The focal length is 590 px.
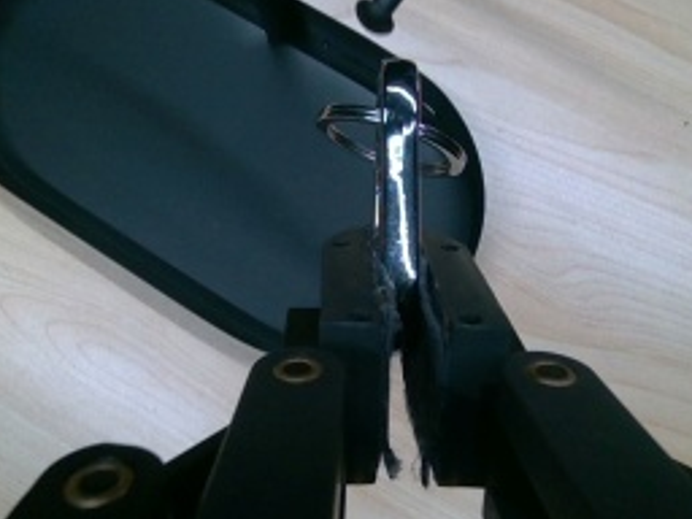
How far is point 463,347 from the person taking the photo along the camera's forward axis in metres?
0.077

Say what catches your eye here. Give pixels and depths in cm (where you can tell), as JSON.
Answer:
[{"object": "key ring", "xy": [341, 139]}, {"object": "shiny metal clip", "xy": [396, 166], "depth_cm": 8.6}]

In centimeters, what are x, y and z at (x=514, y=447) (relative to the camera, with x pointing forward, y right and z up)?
(6.8, 2.0, -2.2)

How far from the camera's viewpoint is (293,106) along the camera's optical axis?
0.309 meters

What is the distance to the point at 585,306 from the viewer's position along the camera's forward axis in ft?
0.961

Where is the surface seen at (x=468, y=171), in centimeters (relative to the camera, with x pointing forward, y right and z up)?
(29.5, 6.1, 4.4)

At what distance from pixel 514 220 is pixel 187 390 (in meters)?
0.187

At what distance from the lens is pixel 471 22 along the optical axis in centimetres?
31.2

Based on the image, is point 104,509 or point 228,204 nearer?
point 104,509

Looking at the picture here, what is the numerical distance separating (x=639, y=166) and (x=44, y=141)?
0.312 m

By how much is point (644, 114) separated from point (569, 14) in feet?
0.217

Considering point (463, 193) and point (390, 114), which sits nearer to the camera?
point (390, 114)

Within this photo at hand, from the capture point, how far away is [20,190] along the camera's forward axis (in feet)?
0.974

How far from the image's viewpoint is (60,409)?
29.9cm

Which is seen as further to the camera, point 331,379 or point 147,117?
point 147,117

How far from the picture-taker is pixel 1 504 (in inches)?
11.63

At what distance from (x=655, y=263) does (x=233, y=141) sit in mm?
223

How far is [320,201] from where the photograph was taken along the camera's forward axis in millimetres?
302
